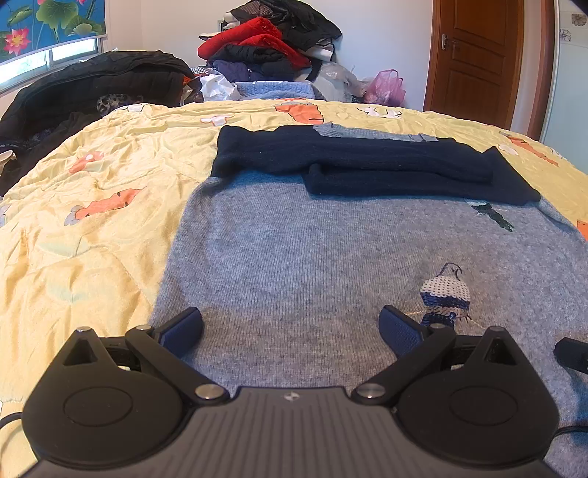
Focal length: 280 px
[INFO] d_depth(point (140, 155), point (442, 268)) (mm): 164
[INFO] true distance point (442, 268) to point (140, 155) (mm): 387
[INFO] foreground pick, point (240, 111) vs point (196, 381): point (196, 381)
